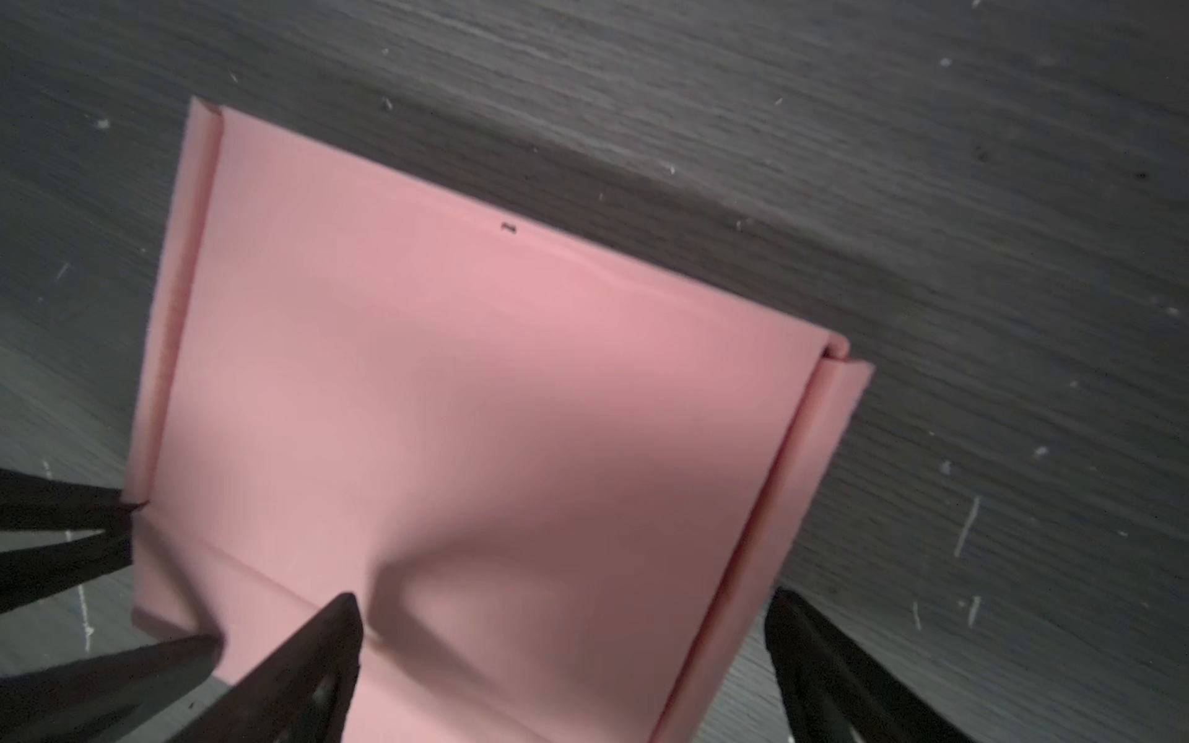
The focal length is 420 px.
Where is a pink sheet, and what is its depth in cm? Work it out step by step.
Location: (464, 419)
Endpoints: (144, 371), (762, 599)
Apparent span = √((762 - 144)² + (599 - 371)²) = 659 px
Real span ≈ 15.9 cm
Distance from the camera = focal length × real span / apparent span = 420 × 15.9 / 659 = 10.1 cm
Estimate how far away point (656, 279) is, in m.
0.084
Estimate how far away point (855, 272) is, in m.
0.113
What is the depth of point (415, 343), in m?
0.095
